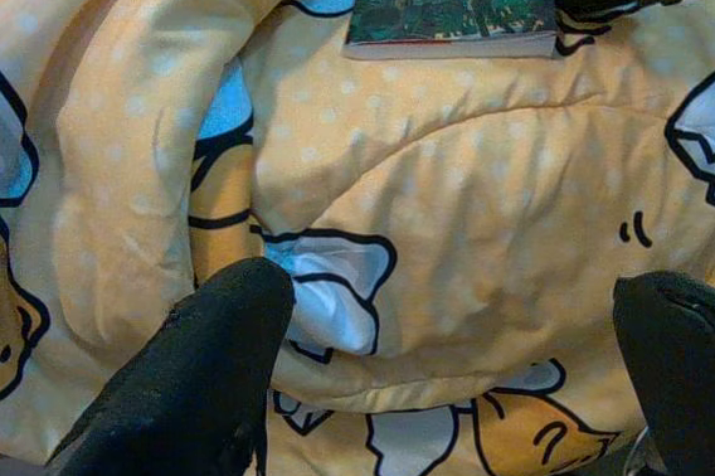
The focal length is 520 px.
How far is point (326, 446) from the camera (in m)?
0.473
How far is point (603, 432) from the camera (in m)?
0.489
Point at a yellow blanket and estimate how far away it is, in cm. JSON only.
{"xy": [455, 210], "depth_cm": 30.9}
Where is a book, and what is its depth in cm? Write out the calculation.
Pixel: (429, 1)
Edges: (355, 2), (553, 2)
Apparent span = 553 - 355 = 198 px
Real span ~ 12.8 cm
Depth = focal length * real span / apparent span = 520 * 12.8 / 198 = 33.6 cm
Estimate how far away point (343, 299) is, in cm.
33.5
